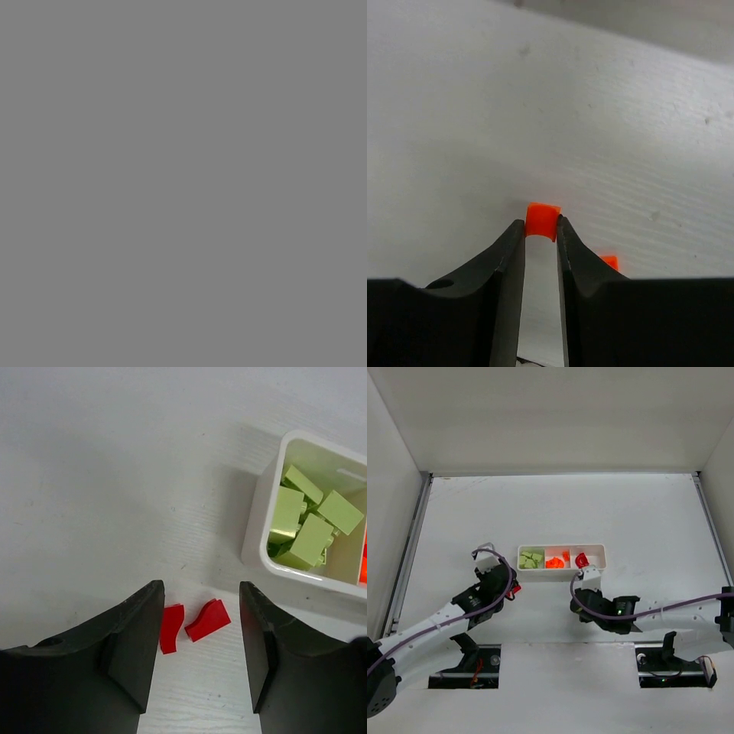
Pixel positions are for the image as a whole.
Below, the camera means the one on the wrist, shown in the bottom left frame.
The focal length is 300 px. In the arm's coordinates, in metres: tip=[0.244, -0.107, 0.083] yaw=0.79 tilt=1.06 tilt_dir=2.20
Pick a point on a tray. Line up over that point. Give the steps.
Tray: pixel (260, 524)
Spot straight below the gripper: (181, 591)
Offset right in the image ≈ 0.043 m
Offset up in the image ≈ 0.042 m
Image right, in the arm's axes = (cos(yaw), sin(yaw)) = (cos(0.79), sin(0.79)) = (0.704, 0.710)
Image up, in the arm's axes = (-sin(yaw), cos(yaw)) = (-0.710, 0.704)
Move = offset right × image right + offset up × image up = 0.043 × (0.704, 0.710) + 0.042 × (-0.710, 0.704) = (0.000, 0.060) m
New position = tip + move = (0.244, -0.107) + (0.000, 0.060) = (0.244, -0.047) m
Distance to move = √(0.000² + 0.060²) = 0.060 m
Already lined up (within 0.02 m)? 0.060 ≥ 0.02, so no
